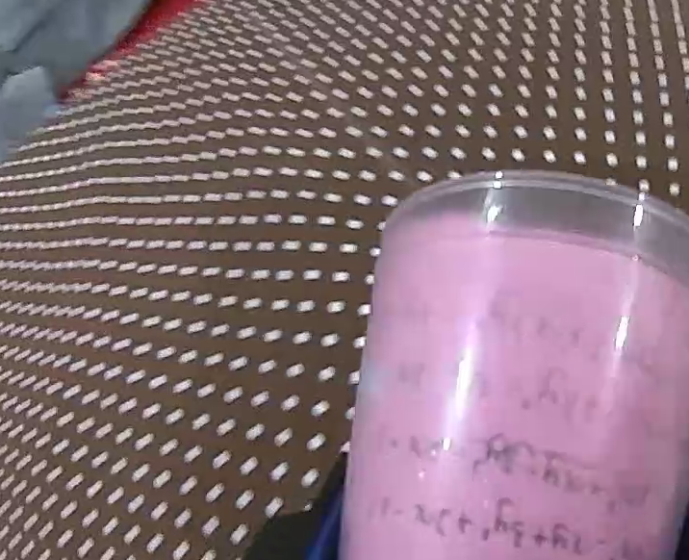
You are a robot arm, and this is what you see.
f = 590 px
Which is closer to where the photo was taken from, point <517, 236> or point <424, 59>?
=> Point <517, 236>
Is the dotted brown tablecloth at <408, 74> farther from the camera than point <461, 473>, or is it the other way around?
=> The dotted brown tablecloth at <408, 74>
How much farther into the scene does point <63, 508> lie than the pink cup at <533, 420>?
=> Approx. 15.3 cm
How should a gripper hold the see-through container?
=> Grip its sides gently, without squeezing hard.
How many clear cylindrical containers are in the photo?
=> There is one clear cylindrical container.
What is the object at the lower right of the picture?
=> It is a clear cylindrical container with pink paper inside that has handwriting on it.
Now determine: point <116, 349> or point <676, 107>, which is farther from the camera?
=> Point <116, 349>
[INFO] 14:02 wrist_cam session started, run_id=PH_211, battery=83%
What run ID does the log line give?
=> The run ID is PH_211.
